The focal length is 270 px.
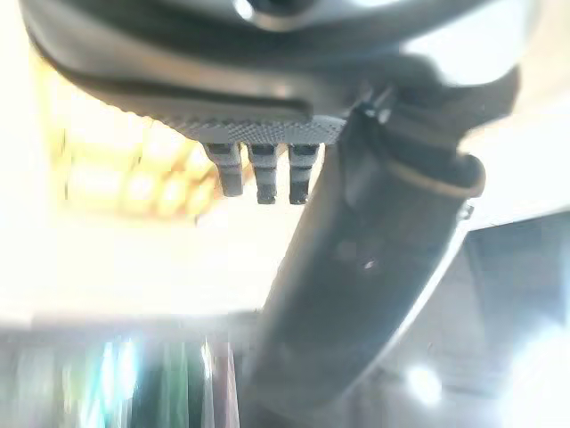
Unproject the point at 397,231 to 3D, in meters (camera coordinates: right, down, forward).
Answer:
(0.021, 0.001, 0.055)

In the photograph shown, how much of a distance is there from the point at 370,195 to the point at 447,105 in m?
0.02

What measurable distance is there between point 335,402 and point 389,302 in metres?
0.05

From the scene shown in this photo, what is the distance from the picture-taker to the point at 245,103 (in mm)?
56

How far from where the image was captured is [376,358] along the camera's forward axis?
0.233 ft

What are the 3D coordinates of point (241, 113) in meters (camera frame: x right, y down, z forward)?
(-0.012, -0.026, 0.060)

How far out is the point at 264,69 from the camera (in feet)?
0.15

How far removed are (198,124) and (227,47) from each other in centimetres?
2.7

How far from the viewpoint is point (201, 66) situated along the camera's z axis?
4.7 centimetres

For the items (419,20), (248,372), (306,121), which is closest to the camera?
(419,20)

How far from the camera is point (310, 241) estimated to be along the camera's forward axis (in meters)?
0.06

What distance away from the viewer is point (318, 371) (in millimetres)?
76

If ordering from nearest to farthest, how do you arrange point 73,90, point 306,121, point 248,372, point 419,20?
point 419,20
point 306,121
point 248,372
point 73,90

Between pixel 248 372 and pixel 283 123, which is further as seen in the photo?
pixel 248 372

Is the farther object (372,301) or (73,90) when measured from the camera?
(73,90)

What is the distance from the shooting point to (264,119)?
0.208 ft

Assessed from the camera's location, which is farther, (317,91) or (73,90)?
(73,90)

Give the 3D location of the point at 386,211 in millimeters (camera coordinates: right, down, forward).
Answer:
(18, -3, 54)

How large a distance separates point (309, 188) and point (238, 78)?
96mm

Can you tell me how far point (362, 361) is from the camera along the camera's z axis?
0.07 m

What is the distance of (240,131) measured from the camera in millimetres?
72

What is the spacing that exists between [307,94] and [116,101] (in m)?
0.04
